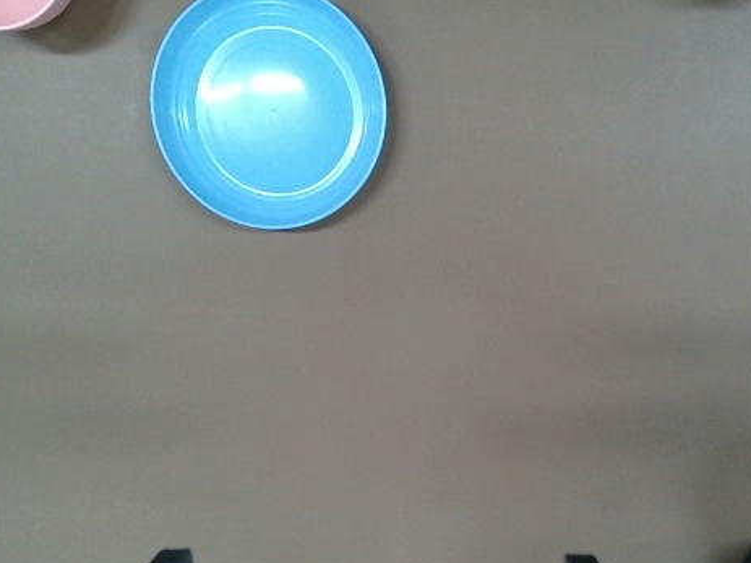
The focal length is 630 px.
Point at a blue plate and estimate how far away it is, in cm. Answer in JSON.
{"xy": [268, 93], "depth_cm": 54.0}
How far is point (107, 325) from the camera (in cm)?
60.0
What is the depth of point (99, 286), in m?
0.591
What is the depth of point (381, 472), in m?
0.636
